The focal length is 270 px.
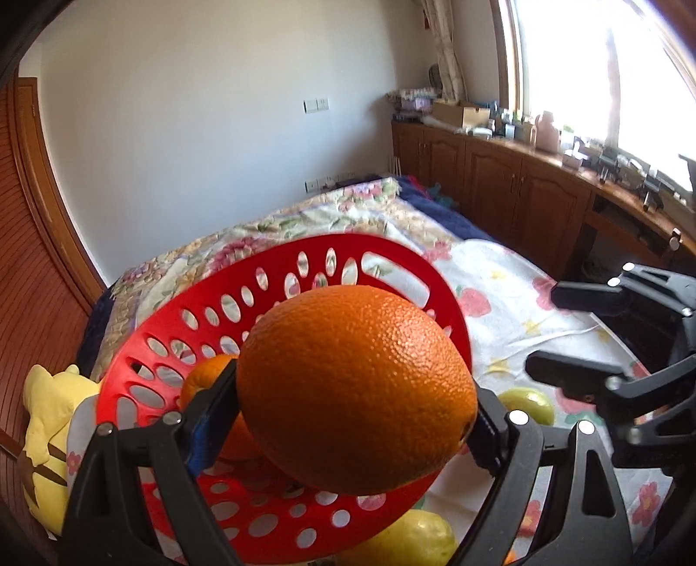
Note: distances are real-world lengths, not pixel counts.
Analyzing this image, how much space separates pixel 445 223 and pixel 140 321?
3.757 ft

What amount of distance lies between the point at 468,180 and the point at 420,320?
64.28 inches

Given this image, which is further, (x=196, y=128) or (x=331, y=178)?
(x=331, y=178)

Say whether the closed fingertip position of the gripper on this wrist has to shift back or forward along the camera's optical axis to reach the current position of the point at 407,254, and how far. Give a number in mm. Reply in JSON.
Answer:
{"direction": "forward", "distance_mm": 55}

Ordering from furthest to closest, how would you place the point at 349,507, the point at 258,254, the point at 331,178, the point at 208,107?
the point at 331,178 > the point at 208,107 > the point at 258,254 > the point at 349,507

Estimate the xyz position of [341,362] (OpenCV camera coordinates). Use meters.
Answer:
(-0.001, 0.019, 0.067)

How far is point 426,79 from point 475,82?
1.725 ft

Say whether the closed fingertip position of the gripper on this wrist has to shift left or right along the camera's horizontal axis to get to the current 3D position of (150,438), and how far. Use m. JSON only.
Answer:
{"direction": "left", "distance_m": 0.058}

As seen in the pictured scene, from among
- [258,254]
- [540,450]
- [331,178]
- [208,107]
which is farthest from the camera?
[331,178]

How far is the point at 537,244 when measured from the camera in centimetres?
110.6

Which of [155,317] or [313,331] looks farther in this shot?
[155,317]

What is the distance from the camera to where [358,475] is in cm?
6.4

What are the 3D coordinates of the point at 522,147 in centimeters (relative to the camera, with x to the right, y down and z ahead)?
(92.2, -73.4, 102.3)

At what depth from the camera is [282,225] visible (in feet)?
3.41

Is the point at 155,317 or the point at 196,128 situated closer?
the point at 155,317

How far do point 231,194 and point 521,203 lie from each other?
180.2 cm

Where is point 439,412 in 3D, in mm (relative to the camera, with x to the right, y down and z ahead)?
(26, 34, 65)

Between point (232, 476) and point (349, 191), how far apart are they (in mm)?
1193

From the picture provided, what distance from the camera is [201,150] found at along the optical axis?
54.75 inches

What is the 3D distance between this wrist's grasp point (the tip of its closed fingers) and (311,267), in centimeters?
12.4

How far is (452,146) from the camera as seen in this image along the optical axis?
1.38 meters

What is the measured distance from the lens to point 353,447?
0.06m

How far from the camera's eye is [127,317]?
689mm

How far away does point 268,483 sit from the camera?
145 millimetres

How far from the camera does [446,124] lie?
1349 mm

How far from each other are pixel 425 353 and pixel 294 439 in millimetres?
44

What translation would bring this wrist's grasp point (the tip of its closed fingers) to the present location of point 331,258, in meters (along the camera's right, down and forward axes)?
(-0.012, -0.061, 0.106)
